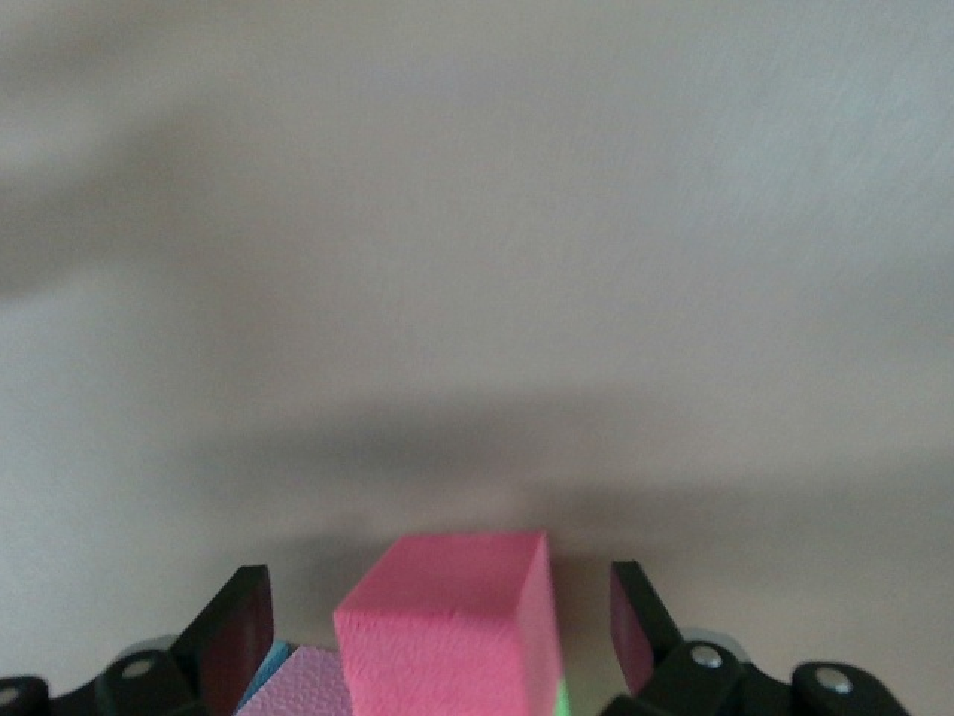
- aligned with the red block at (447, 627) within 3 cm? True or false?
- True
